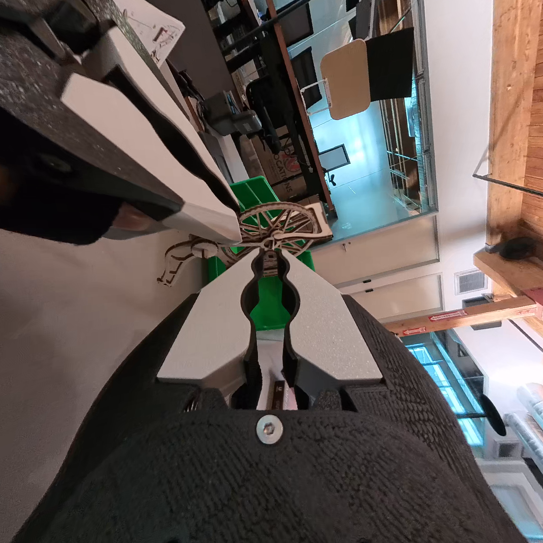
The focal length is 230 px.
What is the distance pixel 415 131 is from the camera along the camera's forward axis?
3.408m

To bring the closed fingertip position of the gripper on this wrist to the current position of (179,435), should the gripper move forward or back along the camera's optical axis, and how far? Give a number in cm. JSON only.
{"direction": "back", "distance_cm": 10.4}

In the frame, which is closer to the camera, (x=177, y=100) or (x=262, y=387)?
(x=177, y=100)

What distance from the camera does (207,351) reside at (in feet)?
0.236

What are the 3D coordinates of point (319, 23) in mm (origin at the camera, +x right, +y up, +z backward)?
(577, 3004, -2757)

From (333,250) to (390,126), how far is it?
2.075 m

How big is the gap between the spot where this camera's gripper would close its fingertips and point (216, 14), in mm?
4227

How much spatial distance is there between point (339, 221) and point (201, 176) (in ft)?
13.908

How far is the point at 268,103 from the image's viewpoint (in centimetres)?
216.0

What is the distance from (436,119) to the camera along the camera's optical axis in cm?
306.5

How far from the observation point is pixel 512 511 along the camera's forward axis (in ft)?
14.109

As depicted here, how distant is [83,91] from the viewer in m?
0.062

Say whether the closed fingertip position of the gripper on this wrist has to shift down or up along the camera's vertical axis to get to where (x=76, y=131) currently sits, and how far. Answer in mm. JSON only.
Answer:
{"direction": "up", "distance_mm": 20}

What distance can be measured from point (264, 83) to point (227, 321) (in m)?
2.525

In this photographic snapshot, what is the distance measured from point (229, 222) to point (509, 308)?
4189 millimetres

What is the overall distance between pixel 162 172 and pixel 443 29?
4.255m

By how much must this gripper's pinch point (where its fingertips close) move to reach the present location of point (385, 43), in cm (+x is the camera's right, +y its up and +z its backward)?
(55.6, 109.5, -95.4)

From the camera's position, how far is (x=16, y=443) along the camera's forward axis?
0.376ft

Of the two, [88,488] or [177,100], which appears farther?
[177,100]

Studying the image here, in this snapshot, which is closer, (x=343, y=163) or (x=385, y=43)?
(x=385, y=43)

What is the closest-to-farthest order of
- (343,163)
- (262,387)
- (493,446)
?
(262,387)
(343,163)
(493,446)

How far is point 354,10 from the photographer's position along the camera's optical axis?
8.724ft

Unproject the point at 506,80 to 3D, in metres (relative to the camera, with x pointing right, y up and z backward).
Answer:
(2.800, 2.275, -2.709)

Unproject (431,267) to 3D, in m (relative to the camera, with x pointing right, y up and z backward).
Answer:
(2.923, 0.075, -4.149)

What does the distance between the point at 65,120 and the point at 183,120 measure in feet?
0.215

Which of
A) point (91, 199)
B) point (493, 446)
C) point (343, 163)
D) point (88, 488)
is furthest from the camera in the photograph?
point (493, 446)

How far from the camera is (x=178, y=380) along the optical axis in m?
0.064
